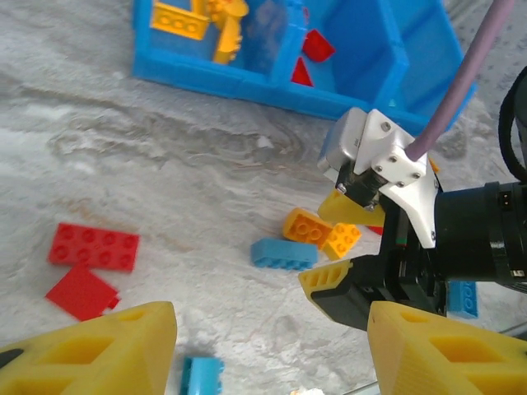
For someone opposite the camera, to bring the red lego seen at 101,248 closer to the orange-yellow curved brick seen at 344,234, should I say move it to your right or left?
Left.
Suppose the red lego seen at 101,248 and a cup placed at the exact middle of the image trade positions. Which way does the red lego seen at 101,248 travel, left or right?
Right.
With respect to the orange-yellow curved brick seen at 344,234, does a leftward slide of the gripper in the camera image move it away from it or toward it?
Away from it.
